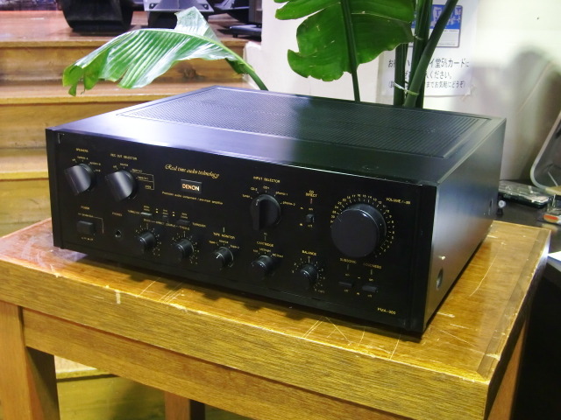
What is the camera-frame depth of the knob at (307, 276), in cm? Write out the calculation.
Edges: (307, 263), (307, 289)
True size across the view ≈ 2.7 cm
Size in pixels = 289 - 263 = 26 px
Focal length ≈ 740 px
Depth = focal length * true size / size in pixels = 740 * 2.7 / 26 = 76.8 cm
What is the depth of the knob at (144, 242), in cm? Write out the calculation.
Edges: (146, 231), (146, 252)
True size across the view ≈ 2.5 cm
Size in pixels = 252 - 231 = 21 px
Depth = focal length * true size / size in pixels = 740 * 2.5 / 21 = 88.1 cm
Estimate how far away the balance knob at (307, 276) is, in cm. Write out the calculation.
Edges: (308, 263), (308, 289)
True size across the view ≈ 2.7 cm
Size in pixels = 289 - 263 = 26 px
Depth = focal length * true size / size in pixels = 740 * 2.7 / 26 = 76.8 cm
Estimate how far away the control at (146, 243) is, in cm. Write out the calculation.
Edges: (146, 231), (146, 252)
True size across the view ≈ 2.5 cm
Size in pixels = 252 - 231 = 21 px
Depth = focal length * true size / size in pixels = 740 * 2.5 / 21 = 88.1 cm
